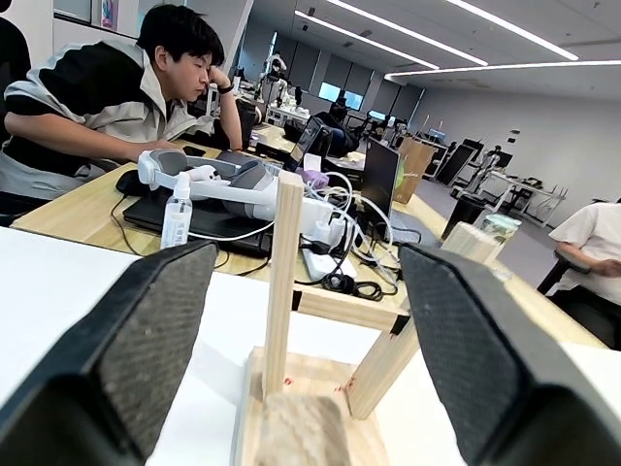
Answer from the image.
The distance from the camera to point (239, 281) is 47.2 cm.
The distance from the camera to point (408, 261) is 9.1 cm.
The distance from the camera to point (123, 347) is 5.5 cm.
The distance from the camera to point (148, 394) is 6.3 cm.
The distance from the camera to point (408, 230) is 98.4 cm.
The distance from the camera to point (595, 255) is 138.2 cm.
The distance between the lens and point (171, 302) is 7.0 cm.
